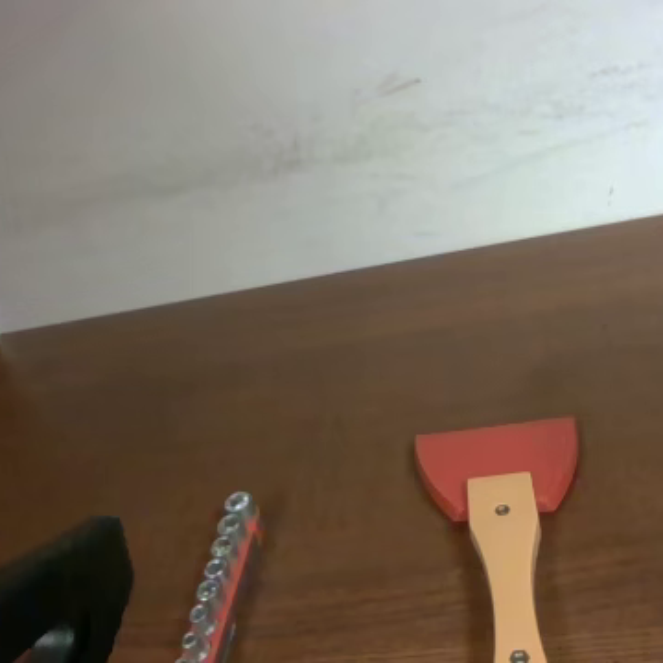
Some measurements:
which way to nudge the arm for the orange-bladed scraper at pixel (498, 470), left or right right
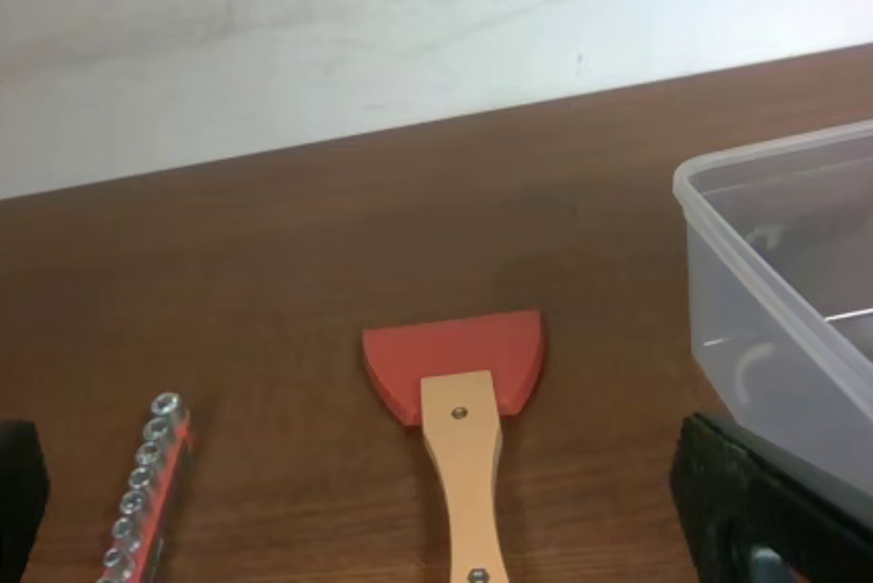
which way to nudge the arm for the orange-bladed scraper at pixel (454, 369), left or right right
